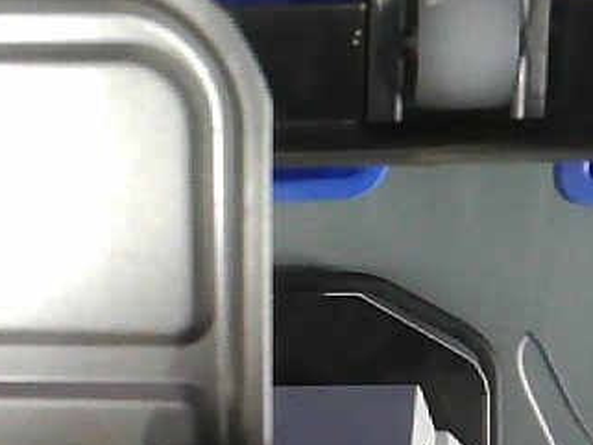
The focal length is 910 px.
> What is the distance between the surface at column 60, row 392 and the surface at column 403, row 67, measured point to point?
roughly 12.5 cm
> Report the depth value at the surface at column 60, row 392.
roughly 12.5 cm
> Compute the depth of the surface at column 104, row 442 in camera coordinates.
roughly 12.6 cm
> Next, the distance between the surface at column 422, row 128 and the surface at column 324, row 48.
roughly 3.1 cm
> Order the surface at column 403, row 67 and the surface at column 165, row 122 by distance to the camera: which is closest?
the surface at column 165, row 122
